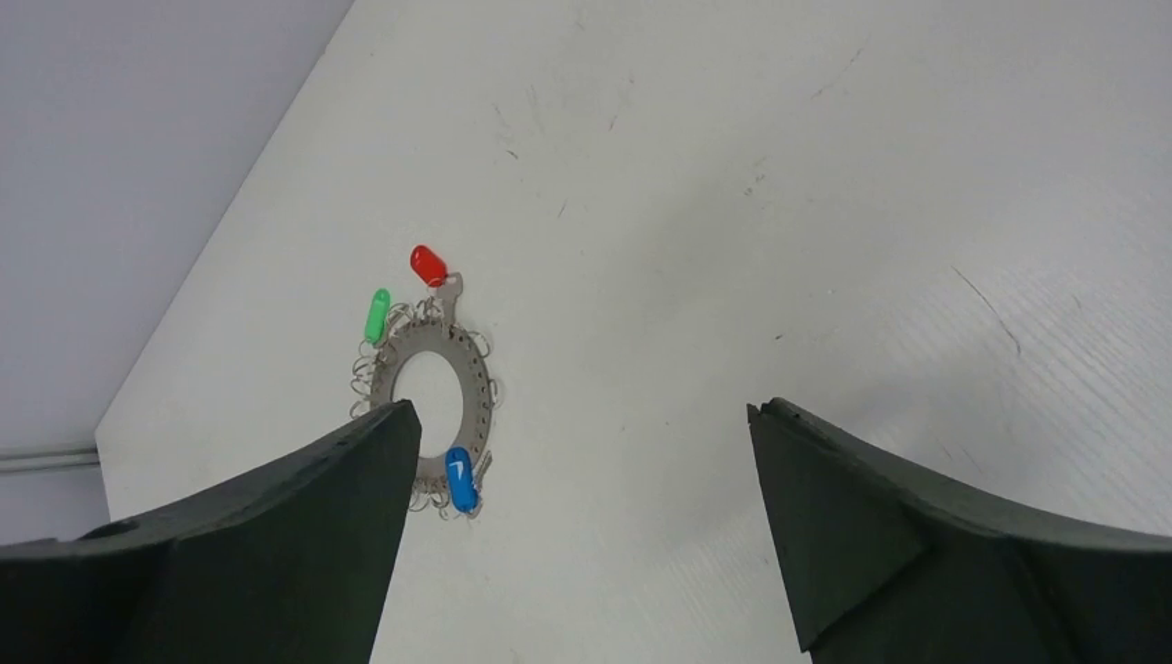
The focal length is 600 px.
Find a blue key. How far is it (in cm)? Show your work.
Position in the image: (458, 459)
Edges: (454, 447), (467, 512)
Size in the image = √((467 - 454)² + (512 - 447)²) = 66 px
Real size ≈ 4.9 cm
Distance from the camera = focal length · real size / size in the image = 600 · 4.9 / 66 = 44.5 cm
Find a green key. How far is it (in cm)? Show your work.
Position in the image: (380, 303)
Edges: (370, 341), (384, 289)
Size in the image = √((384 - 370)² + (341 - 289)²) = 54 px
Real size ≈ 4.7 cm
Distance from the camera = focal length · real size / size in the image = 600 · 4.7 / 54 = 52.2 cm
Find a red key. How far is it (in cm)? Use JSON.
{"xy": [429, 266], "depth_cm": 48.4}
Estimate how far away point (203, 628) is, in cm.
6.6
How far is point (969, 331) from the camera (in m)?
0.278
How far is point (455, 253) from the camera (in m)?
0.472
